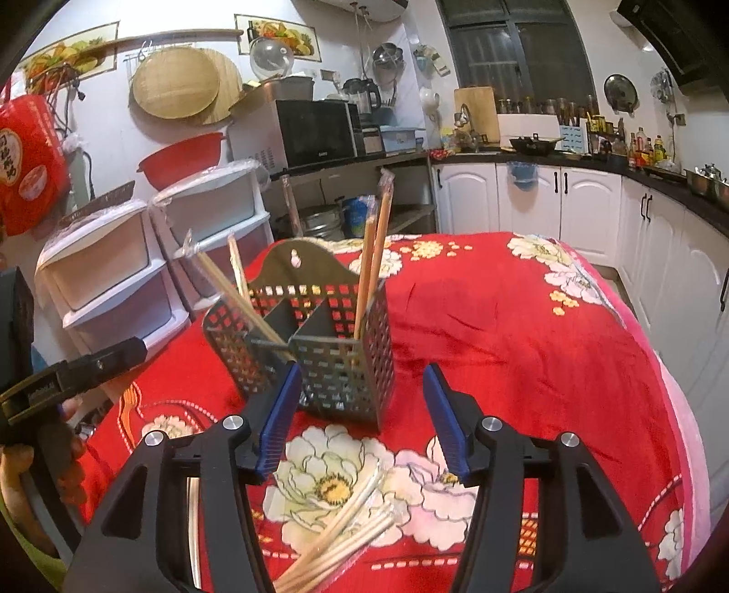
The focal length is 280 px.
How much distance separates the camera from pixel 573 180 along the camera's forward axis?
1.13 metres

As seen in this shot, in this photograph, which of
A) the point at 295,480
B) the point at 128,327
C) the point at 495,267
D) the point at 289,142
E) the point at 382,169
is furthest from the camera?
the point at 382,169

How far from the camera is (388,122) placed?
1.50 m

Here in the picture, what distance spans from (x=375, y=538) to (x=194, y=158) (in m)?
0.86

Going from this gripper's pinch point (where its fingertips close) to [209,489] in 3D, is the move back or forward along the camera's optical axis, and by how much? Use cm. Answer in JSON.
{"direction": "back", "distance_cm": 8.1}

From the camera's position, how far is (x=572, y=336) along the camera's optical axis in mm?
260

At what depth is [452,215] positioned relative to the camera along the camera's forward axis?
169.9 cm

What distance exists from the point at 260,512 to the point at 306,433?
0.291 ft

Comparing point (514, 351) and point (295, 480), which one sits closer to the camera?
point (295, 480)

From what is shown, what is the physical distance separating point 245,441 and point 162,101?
1141 mm

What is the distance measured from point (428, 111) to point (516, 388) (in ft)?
6.97

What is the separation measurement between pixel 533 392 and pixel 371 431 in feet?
0.52

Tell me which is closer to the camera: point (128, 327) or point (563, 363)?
point (563, 363)

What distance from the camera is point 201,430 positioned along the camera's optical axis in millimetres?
257

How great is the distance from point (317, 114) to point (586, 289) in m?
0.99

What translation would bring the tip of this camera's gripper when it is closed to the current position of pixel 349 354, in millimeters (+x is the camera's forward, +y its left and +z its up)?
(73, 10, -3)

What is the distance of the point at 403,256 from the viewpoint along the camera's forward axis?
53.7 centimetres

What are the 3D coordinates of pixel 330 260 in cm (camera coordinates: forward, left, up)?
(24.9, 2.9, 3.5)

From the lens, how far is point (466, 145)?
1.69 meters

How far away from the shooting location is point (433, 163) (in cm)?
158.0

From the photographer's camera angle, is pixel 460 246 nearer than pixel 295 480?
No

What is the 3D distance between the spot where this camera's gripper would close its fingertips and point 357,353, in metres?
0.07

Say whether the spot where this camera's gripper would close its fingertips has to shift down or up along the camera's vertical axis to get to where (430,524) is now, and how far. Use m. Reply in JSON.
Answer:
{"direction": "down", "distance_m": 0.125}

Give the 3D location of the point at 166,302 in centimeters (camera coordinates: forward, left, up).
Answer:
(62.9, 53.0, -0.7)

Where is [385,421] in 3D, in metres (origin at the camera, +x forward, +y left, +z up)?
(0.244, -0.022, -0.114)

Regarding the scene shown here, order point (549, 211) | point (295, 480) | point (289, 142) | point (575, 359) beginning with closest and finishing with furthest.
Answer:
point (295, 480), point (575, 359), point (289, 142), point (549, 211)

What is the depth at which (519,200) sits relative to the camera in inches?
54.77
